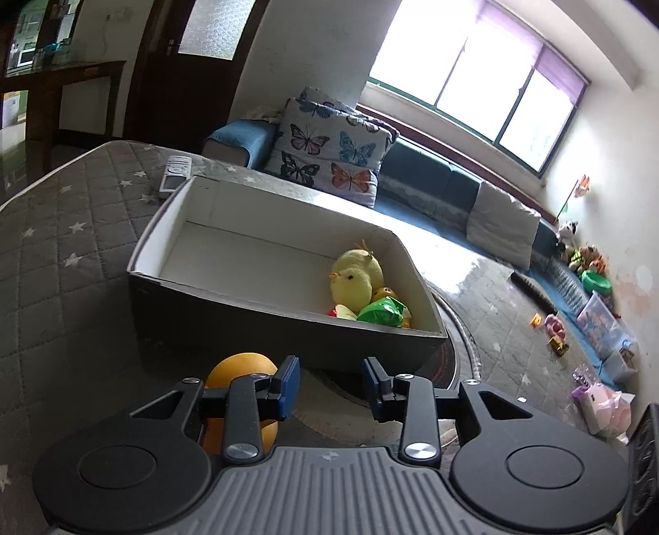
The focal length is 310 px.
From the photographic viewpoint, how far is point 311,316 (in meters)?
0.227

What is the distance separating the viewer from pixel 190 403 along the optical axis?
0.245 ft

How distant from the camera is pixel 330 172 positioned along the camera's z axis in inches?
59.67

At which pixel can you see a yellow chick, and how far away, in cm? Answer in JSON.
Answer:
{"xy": [357, 275], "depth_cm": 33.0}

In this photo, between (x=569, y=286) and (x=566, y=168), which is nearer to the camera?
(x=569, y=286)

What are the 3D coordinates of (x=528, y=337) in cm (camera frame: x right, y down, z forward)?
(36.6, 8.9, 48.4)

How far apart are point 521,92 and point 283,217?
9.902 ft

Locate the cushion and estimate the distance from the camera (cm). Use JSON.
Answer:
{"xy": [330, 150], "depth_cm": 150.0}

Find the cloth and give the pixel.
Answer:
[62, 231]

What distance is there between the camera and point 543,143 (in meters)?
2.272

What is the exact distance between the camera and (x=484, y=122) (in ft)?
7.435

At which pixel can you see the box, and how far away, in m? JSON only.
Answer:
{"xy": [231, 305], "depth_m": 0.204}

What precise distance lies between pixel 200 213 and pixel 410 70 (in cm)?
260.1

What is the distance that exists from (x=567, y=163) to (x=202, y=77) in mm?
3230

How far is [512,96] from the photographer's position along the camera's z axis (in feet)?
6.754

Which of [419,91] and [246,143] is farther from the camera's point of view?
[419,91]

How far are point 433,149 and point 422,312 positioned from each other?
2079 millimetres

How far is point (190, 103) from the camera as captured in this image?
5.740 ft

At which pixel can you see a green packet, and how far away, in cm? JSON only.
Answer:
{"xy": [381, 312], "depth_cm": 26.1}

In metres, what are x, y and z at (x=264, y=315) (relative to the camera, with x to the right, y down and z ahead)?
(-0.048, 0.018, 0.213)

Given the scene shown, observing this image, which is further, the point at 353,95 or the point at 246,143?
the point at 353,95

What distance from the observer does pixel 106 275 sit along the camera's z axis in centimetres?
25.4
